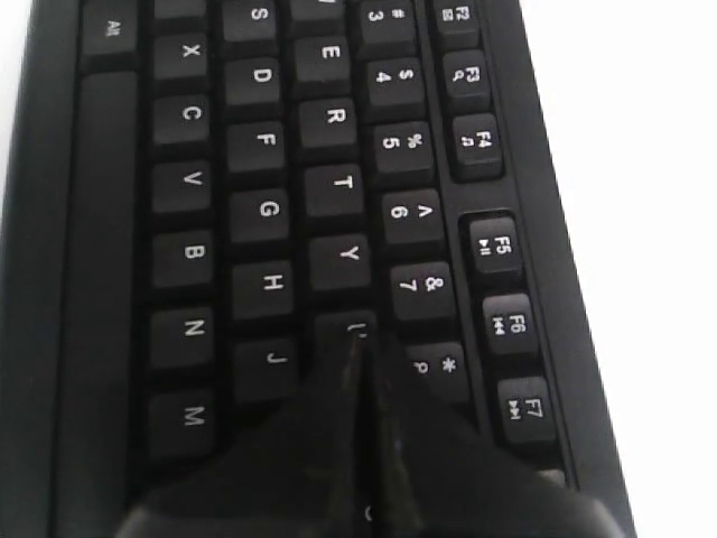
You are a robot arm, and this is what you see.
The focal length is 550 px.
Operator: quick q: the keyboard seen at (269, 146) under 10 centimetres from the cam?
Robot: No
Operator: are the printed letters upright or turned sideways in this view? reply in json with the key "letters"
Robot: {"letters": "sideways"}
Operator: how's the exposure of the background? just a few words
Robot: very bright, blown out
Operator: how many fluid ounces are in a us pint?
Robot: there are 16 us fluid ounces in a us pint.
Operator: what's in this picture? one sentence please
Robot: a close view of part of a black keyboard with white lettering on a white surface, with a dark, blurry gripper reaching in from the bottom.
Operator: Does the gap between the lens and point (567, 413) exceed 5.1 centimetres?
Robot: Yes
Operator: Looking at this photo, what's the depth of point (624, 183)? Tell me briefly.
Robot: Depth: 16 centimetres.
